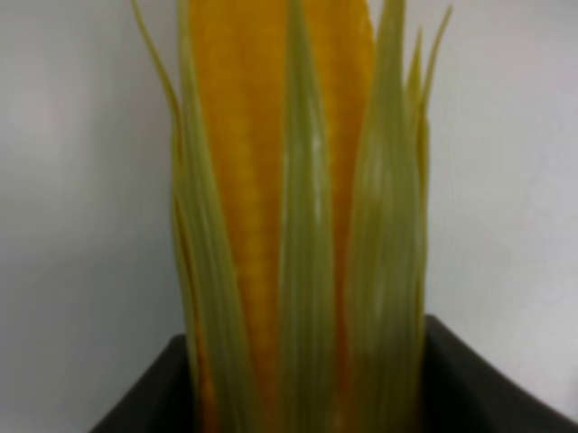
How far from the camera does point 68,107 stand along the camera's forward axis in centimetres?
15.5

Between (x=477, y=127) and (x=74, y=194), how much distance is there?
0.384 ft

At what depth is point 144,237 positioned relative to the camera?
0.514ft

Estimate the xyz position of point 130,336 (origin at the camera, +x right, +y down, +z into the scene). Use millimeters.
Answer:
(-47, 33, 157)

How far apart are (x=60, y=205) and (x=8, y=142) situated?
22 mm

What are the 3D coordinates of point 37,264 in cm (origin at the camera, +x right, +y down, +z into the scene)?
(-7.2, 1.3, 15.6)

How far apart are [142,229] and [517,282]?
11.0 cm

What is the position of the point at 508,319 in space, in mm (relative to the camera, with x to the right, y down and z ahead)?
(63, 29, 162)

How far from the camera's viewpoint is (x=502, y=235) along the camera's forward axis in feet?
0.530

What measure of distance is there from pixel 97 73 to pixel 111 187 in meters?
0.032

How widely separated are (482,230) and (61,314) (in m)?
0.123

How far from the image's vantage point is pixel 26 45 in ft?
0.506

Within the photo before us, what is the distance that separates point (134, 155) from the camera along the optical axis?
0.156 metres

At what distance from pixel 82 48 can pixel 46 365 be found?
0.295 feet

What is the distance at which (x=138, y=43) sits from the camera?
0.510 ft

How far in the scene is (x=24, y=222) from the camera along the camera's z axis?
15.5 centimetres

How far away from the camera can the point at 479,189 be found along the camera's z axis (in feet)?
0.527

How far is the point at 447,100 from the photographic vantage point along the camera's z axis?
6.28 inches
